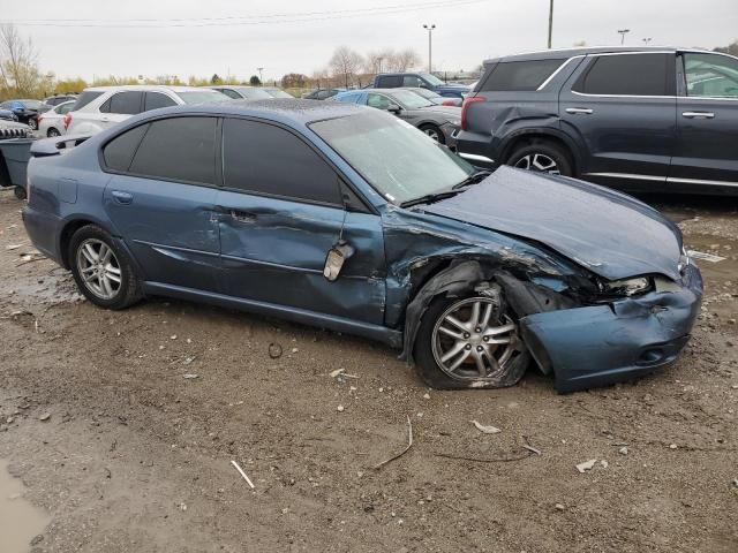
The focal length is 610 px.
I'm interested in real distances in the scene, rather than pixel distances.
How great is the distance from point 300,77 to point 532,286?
71016 millimetres

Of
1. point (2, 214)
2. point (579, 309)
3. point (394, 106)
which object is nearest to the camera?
point (579, 309)

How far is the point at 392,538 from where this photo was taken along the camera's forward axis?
96.8 inches

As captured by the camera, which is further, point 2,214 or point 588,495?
point 2,214

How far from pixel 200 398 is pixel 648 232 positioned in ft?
9.35

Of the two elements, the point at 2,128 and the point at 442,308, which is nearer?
the point at 442,308

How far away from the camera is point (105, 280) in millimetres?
4707

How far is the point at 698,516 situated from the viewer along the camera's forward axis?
247 centimetres

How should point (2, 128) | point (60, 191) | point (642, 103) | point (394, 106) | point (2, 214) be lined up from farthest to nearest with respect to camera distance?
point (394, 106), point (2, 128), point (2, 214), point (642, 103), point (60, 191)

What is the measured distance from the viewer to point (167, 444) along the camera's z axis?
3.16 metres

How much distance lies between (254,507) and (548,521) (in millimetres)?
1252

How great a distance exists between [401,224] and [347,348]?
3.42 ft

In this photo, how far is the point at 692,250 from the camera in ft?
18.9

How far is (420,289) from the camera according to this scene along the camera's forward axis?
3459 millimetres

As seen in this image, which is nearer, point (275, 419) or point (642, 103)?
point (275, 419)

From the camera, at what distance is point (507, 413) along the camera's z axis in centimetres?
324

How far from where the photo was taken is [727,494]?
2578 millimetres

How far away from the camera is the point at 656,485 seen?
2662 mm

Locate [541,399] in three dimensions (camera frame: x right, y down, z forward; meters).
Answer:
(0.95, 0.67, 3.34)

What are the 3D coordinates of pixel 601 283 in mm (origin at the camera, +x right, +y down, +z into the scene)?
(1208, 39, 3164)

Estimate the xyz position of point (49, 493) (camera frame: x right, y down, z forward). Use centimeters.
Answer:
(-149, 101, 284)

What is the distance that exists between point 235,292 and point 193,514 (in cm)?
170

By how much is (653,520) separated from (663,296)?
1.20 meters
